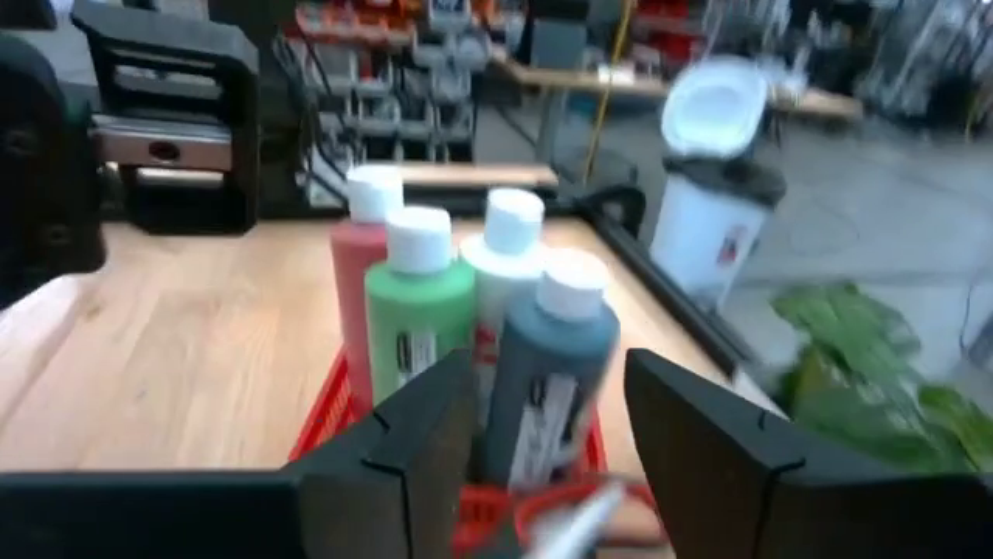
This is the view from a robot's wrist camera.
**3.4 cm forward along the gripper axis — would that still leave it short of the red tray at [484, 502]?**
yes

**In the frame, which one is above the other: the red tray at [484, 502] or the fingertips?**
The fingertips appear above the red tray at [484, 502] in the frame.

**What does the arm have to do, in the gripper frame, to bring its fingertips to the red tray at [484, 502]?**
Move 1.7 cm to the left, 11.7 cm down and 8.1 cm forward.

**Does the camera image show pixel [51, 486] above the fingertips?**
No.

